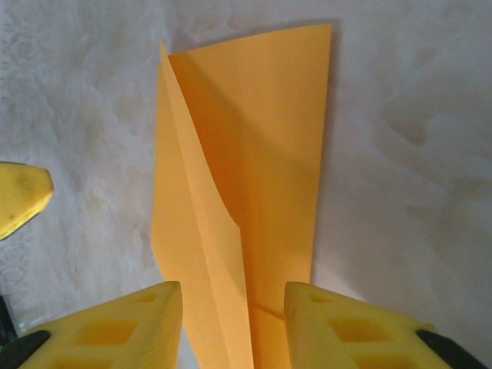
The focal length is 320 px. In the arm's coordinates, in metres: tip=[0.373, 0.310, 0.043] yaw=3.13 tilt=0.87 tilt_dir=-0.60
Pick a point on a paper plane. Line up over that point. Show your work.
Paper plane: at (248, 141)
Going straight down, the gripper lands at: (289, 275)
Error right in the picture ≈ -0.016 m
Error up in the picture ≈ 0.049 m
Picture right, in the arm's axes = (cos(yaw), sin(yaw)) = (cos(3.13), sin(3.13)) = (-1.000, 0.012)
Picture up, in the arm's axes = (-sin(yaw), cos(yaw)) = (-0.012, -1.000)
Move = error right * picture right + error up * picture up = -0.016 * (-1.000, 0.012) + 0.049 * (-0.012, -1.000) = (0.015, -0.049) m
Goal = tip + move = (0.373, 0.310) + (0.015, -0.049) = (0.388, 0.261) m
Length of the move = sqrt(0.015^2 + (-0.049)^2) = 0.051 m
Already lined up (within 0.02 m)? 0.051 >= 0.02, so no
